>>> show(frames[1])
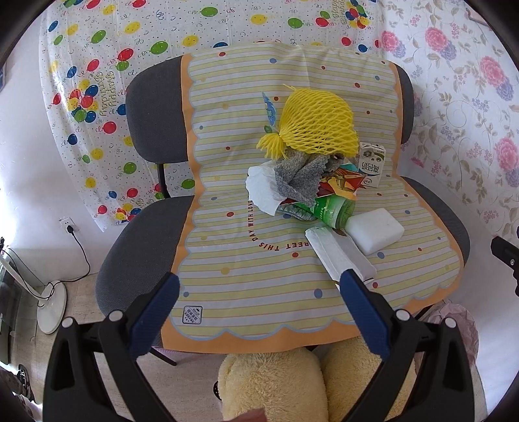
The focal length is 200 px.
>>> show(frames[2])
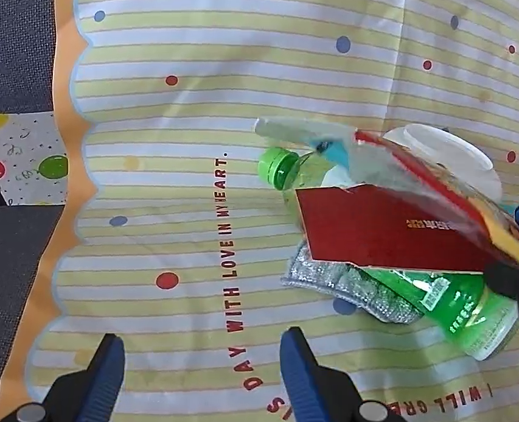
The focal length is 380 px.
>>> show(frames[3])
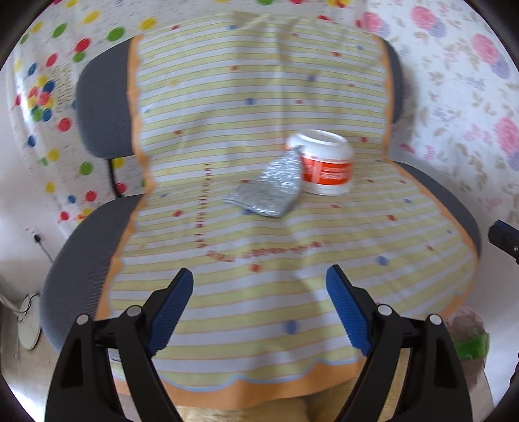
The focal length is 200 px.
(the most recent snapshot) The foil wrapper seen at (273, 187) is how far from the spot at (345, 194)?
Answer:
The distance is about 12.3 centimeters.
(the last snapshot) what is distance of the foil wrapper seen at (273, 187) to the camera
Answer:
Its depth is about 31.9 centimeters.
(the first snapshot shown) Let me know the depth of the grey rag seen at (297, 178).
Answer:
It's about 31.7 centimeters away.
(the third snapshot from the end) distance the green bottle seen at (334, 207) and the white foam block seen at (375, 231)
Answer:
8.7 centimeters or so.
